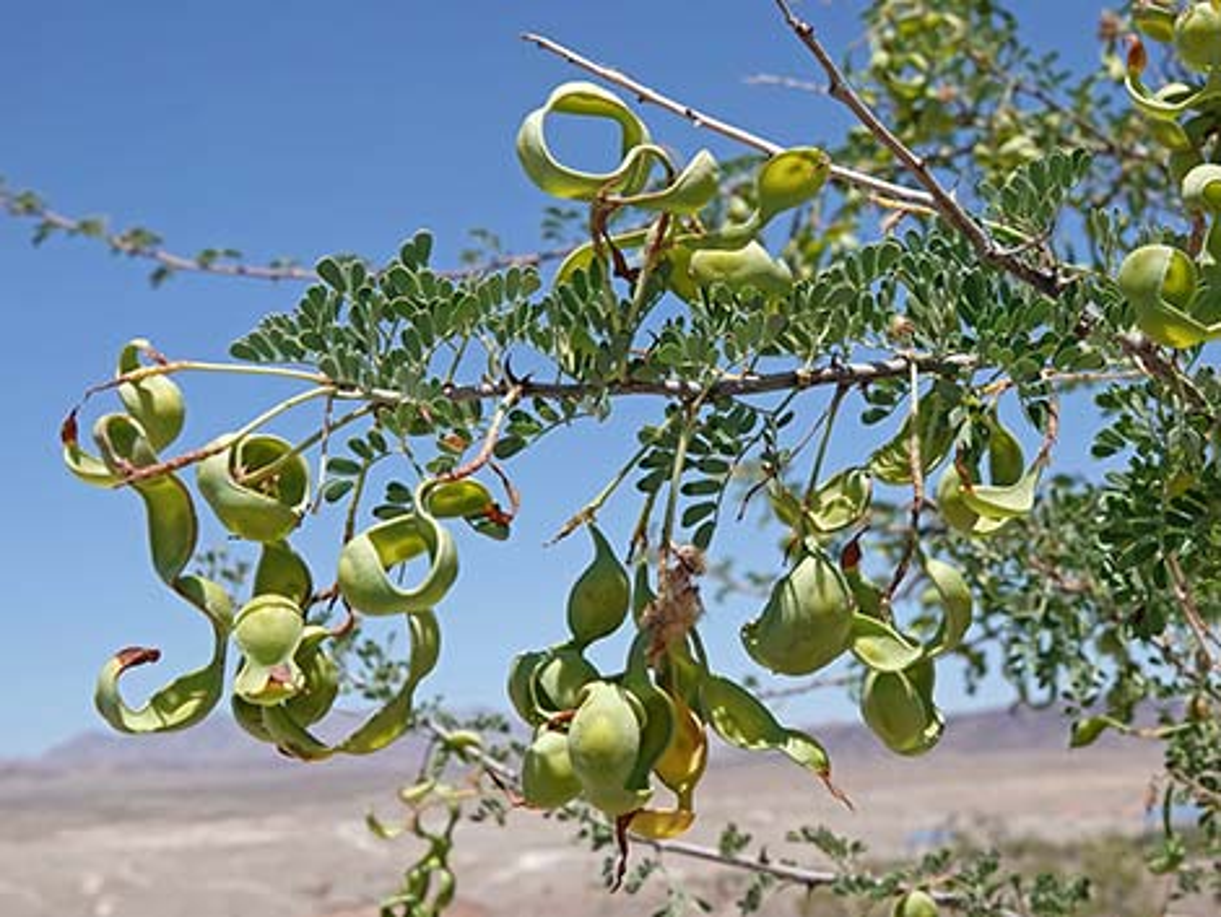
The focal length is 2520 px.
| the twisted seed pod at column 172, row 575 distance from the thin twig at column 726, row 128 | 12 centimeters |
| Distance (the branch at column 694, row 390, the pod cluster at column 281, row 575) | 8 centimeters |
| the green seed pod at column 606, row 749 depth from viewpoint | 38 centimeters |
| distance between the spot at pixel column 671, row 731 and the green seed pod at column 606, row 749 | 2 centimeters |
| depth reading for the thin twig at column 726, row 128 | 43 centimeters |
| camera depth of the pod cluster at column 281, row 575 | 40 centimeters |
| the twisted seed pod at column 172, row 575 camera range | 40 centimeters |
| lens-to-branch at column 694, row 390 distance | 43 centimeters |
